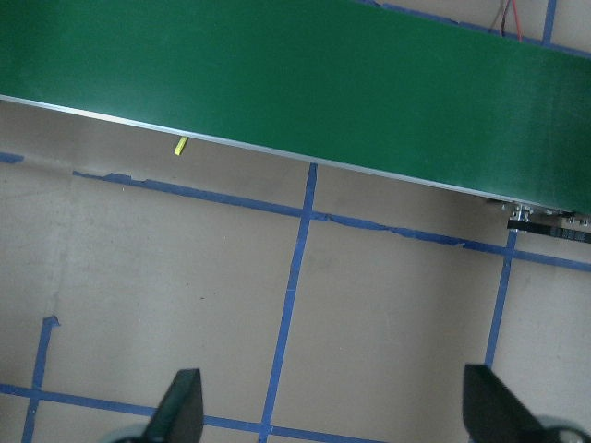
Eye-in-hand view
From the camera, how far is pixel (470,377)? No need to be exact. 14 cm
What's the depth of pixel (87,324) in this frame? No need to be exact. 45 cm
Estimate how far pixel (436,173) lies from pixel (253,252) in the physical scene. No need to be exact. 21 cm
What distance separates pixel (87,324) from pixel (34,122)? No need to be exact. 22 cm
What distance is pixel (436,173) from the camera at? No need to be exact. 40 cm
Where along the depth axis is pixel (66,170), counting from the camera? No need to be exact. 45 cm
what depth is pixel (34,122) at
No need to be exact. 44 cm
